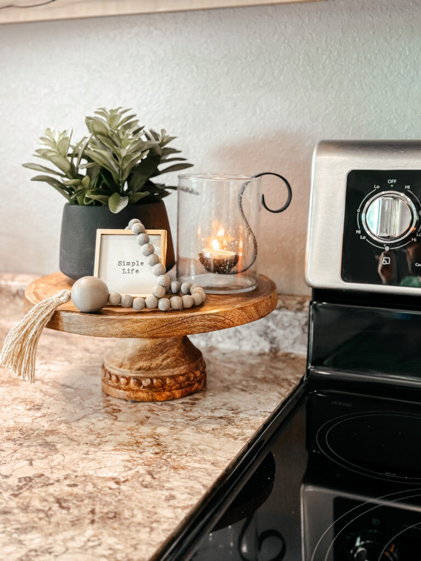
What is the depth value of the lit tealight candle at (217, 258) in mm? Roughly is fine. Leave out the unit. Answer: 1047
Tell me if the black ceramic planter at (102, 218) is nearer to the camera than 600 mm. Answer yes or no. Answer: No.
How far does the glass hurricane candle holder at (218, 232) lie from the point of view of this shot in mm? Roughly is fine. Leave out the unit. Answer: 1055
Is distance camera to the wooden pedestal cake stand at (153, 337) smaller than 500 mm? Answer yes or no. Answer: No.
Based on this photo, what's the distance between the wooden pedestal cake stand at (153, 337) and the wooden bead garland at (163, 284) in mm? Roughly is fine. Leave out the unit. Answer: 74
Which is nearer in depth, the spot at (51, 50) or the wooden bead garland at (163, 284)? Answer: wooden bead garland at (163, 284)
